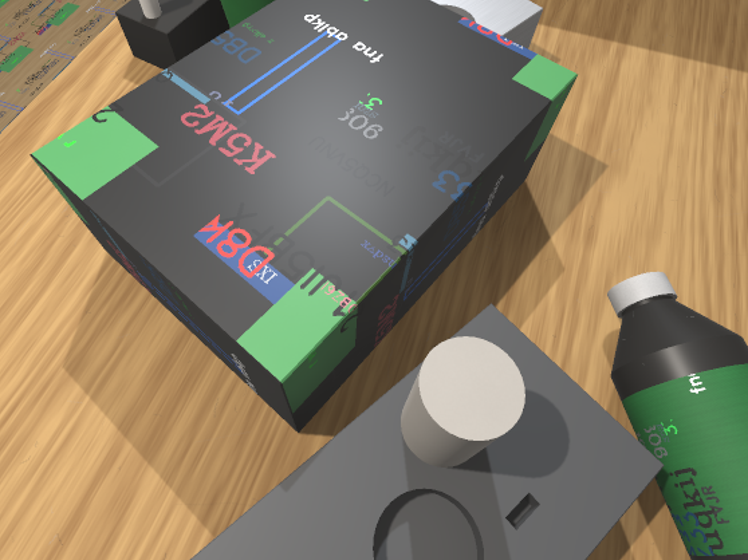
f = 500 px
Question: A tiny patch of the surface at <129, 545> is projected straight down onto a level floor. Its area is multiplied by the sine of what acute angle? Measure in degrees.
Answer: Approximately 90 degrees

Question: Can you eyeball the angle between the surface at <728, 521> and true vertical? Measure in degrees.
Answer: Approximately 36 degrees

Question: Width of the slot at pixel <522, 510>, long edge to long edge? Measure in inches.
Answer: Approximately 0.2 in

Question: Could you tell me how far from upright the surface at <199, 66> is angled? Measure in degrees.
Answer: Approximately 90 degrees

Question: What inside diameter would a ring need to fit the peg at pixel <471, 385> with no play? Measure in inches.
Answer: Approximately 1.4 in

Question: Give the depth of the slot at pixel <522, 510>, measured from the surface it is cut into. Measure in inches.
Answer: Approximately 0.4 in

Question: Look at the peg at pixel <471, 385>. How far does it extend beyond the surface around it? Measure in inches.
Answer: Approximately 2.3 in

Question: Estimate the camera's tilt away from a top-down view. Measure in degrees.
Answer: Approximately 28 degrees

